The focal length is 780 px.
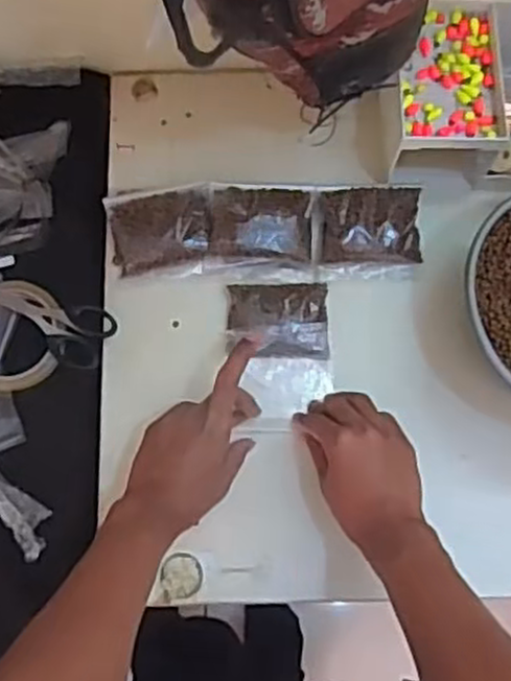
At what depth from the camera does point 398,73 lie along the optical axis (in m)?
0.660

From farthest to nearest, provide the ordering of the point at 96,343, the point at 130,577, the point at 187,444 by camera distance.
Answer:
the point at 96,343 → the point at 187,444 → the point at 130,577

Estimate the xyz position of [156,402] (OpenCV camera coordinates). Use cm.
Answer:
(-8.7, 5.3, 68.2)

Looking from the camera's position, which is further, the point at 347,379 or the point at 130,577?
the point at 347,379

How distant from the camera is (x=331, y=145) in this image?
0.752 meters

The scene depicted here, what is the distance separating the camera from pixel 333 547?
65.3cm

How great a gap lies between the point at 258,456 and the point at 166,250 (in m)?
0.198

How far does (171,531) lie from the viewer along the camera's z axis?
0.561 meters

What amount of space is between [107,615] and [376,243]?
0.384 metres

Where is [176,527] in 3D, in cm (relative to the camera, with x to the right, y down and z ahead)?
(-5.7, 13.1, 56.5)

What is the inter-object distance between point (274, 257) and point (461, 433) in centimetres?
23.6

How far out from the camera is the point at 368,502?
1.900ft

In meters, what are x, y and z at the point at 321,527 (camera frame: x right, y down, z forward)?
(0.053, 0.151, 0.658)

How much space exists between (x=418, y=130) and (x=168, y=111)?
250 mm

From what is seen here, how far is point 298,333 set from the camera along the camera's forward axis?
68.3 centimetres

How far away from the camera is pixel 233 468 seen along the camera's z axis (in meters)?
0.640

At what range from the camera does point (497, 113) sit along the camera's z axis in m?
0.659

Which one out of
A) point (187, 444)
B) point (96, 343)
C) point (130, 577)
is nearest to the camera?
point (130, 577)

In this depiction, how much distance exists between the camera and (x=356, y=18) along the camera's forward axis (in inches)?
21.42

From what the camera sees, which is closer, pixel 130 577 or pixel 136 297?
pixel 130 577

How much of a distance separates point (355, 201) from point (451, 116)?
109mm

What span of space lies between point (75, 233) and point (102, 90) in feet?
0.522

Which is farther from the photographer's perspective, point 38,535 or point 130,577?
point 38,535
